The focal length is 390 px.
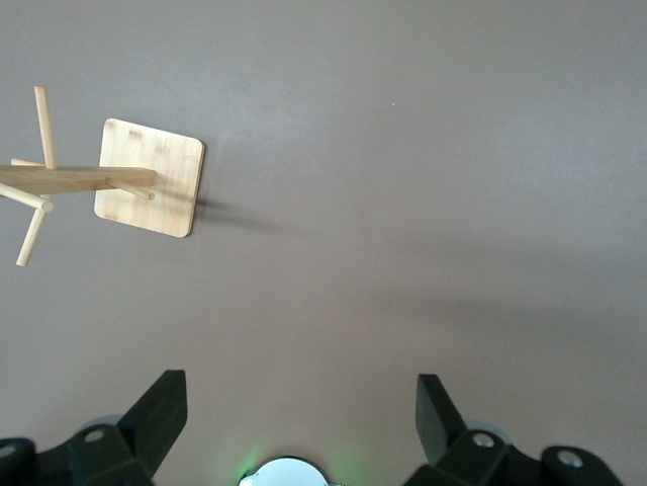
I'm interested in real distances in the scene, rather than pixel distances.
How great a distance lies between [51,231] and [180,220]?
23.3 cm

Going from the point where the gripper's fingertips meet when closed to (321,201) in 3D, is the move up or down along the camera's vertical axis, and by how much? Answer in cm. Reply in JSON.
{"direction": "up", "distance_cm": 13.4}

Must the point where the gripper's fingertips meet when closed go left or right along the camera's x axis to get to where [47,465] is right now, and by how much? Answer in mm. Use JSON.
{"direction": "left", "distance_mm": 62}

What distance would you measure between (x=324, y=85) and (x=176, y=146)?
0.249 metres

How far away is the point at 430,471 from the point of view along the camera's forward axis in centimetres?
8.6

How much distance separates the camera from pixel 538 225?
614 mm

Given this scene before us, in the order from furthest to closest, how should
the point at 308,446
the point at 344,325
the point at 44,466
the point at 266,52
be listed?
the point at 308,446 → the point at 344,325 → the point at 266,52 → the point at 44,466

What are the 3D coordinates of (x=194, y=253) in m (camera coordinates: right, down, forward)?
(-0.221, 0.010, 0.654)

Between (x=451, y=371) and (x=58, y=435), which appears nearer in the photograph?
(x=451, y=371)

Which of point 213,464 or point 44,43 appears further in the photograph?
point 213,464

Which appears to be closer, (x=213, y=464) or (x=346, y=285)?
(x=346, y=285)

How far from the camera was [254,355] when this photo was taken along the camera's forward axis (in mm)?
682

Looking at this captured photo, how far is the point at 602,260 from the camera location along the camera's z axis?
619 mm

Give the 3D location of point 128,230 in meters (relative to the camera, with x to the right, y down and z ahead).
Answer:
(-0.331, -0.029, 0.654)

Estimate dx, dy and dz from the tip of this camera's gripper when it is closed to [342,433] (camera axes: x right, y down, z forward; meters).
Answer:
(0.038, 0.272, 0.535)

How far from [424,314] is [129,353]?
20.52 inches

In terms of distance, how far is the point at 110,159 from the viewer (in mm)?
625

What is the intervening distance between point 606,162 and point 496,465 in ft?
2.143

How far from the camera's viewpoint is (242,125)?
611mm

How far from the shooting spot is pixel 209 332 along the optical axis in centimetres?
67.9

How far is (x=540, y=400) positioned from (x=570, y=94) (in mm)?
497

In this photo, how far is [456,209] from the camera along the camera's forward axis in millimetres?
617

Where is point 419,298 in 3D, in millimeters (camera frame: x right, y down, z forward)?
(152, 84, 646)

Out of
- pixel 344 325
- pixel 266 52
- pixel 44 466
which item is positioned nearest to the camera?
pixel 44 466

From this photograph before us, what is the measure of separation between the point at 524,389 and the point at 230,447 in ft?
1.746

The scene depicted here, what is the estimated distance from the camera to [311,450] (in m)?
0.709

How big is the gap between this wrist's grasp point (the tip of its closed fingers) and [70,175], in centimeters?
41.0
